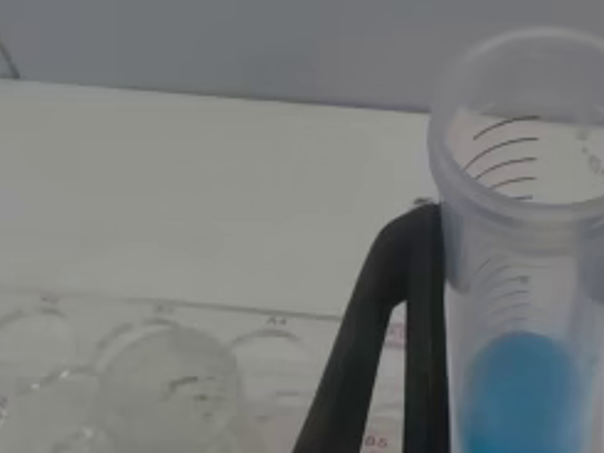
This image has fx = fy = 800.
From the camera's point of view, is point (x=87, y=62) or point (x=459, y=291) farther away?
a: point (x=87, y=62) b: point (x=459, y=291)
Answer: a: point (x=87, y=62)
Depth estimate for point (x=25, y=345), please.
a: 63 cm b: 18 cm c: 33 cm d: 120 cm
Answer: c: 33 cm
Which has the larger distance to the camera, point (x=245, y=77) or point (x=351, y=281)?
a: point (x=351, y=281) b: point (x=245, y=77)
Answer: b: point (x=245, y=77)
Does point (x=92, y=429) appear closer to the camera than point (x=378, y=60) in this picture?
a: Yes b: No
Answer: a: Yes
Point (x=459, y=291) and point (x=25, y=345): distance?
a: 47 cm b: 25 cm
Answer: b: 25 cm
